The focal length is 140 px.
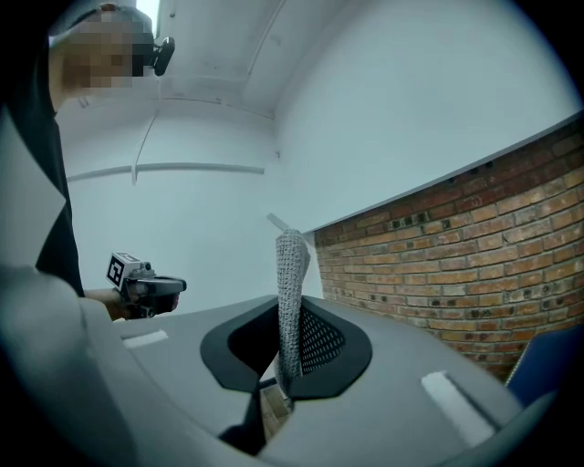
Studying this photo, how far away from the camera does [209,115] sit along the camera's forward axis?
1089mm

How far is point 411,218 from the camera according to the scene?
1.763ft

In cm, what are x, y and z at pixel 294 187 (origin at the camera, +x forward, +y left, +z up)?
(119.6, -1.4, 38.1)

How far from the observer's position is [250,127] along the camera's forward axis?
1.299 m

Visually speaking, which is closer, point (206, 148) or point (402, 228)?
point (402, 228)

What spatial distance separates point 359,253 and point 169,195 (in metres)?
1.497

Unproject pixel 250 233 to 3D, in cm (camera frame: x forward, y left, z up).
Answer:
(113.5, 35.9, -3.5)

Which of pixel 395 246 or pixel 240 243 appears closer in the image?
pixel 395 246

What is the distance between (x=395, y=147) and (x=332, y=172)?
38.9 cm

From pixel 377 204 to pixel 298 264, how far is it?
2.187 feet

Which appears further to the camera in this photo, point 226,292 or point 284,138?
point 284,138

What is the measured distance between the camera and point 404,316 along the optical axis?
1.778 ft

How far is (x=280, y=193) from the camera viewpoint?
128.6 cm

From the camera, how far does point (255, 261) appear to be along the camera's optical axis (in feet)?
3.594

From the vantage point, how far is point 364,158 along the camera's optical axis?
1.936 feet

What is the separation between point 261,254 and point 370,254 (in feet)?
2.718

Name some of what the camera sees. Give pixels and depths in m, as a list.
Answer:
- cloth (290,274): 0.084 m

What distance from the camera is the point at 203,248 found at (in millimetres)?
940
